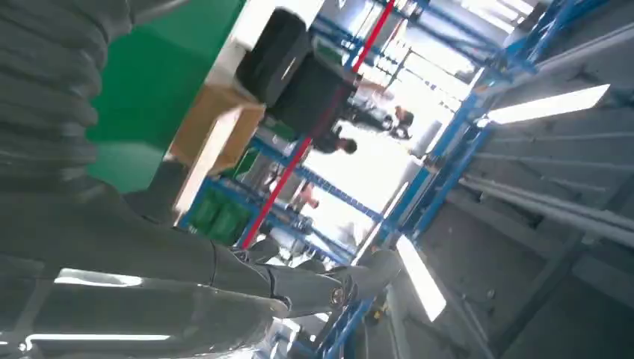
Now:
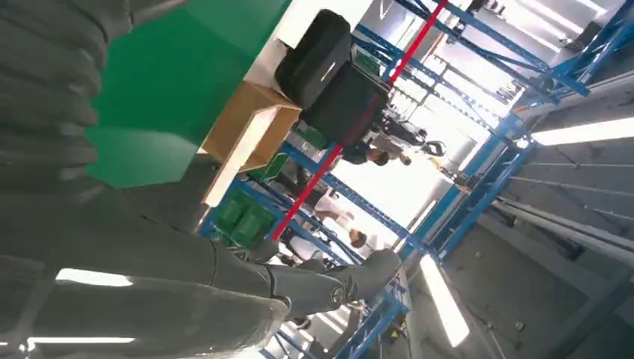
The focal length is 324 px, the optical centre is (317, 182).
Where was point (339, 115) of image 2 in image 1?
[305, 108]
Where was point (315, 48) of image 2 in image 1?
[273, 47]
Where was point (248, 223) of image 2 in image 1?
[224, 221]
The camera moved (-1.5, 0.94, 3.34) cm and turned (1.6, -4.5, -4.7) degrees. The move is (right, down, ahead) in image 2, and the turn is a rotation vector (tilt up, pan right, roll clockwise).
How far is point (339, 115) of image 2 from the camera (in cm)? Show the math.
Match in image 1: (305, 108)
Lens distortion: small
Corrected for the turn = (305, 108) rotated by (-1.6, 4.5, 4.7) degrees = (336, 118)
Parallax in x = 336 − 339 = -3 px, too small to triangulate
Depth ≈ 201.6 cm
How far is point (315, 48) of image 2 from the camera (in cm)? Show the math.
Match in image 1: (273, 47)
Lens distortion: small
Corrected for the turn = (273, 47) rotated by (-1.6, 4.5, 4.7) degrees = (310, 56)
Parallax in y = 56 − 48 = 8 px, too small to triangulate
Depth ≈ 89.1 cm
